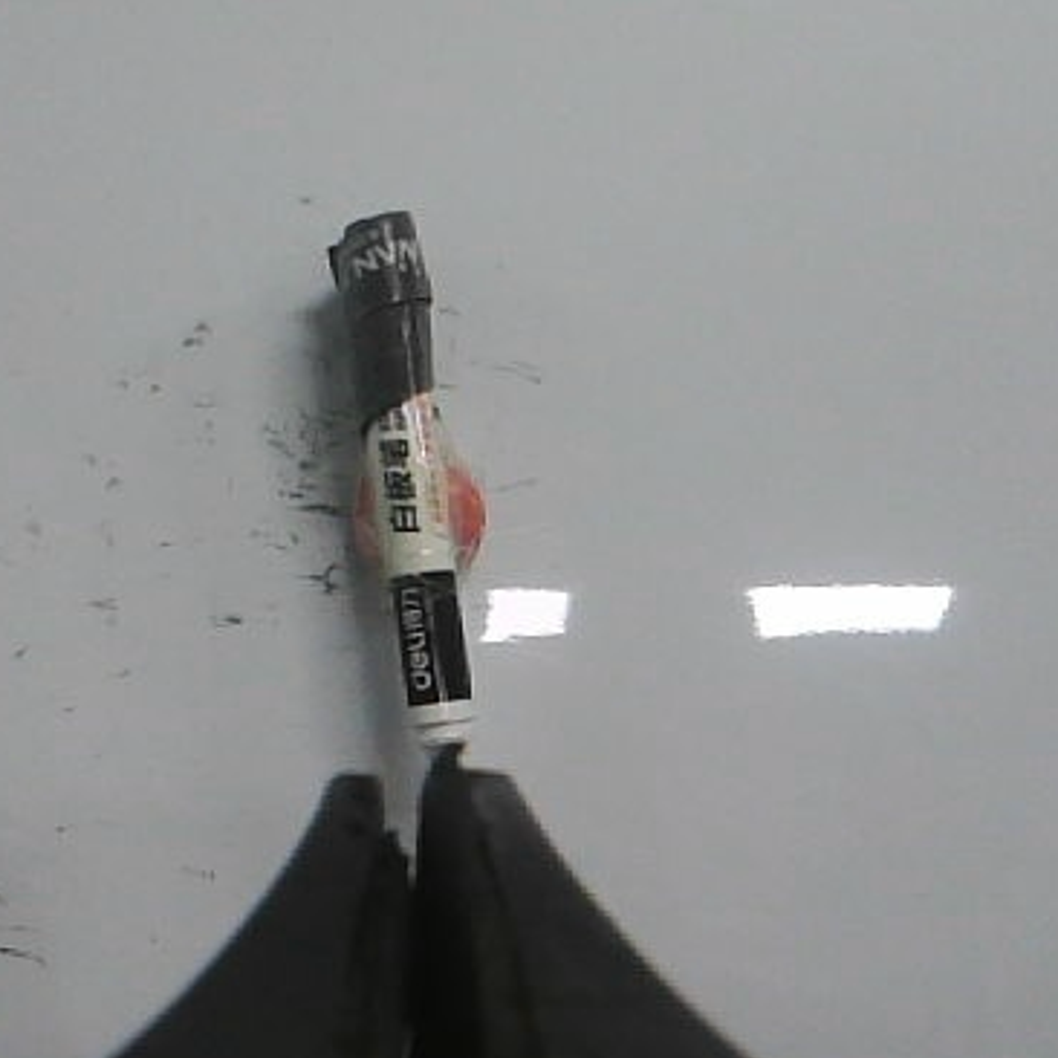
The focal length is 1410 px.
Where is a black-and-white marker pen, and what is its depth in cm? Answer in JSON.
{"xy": [377, 261], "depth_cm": 30.8}
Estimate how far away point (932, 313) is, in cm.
33.8
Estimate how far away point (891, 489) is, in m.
0.333
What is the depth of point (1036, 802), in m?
0.325
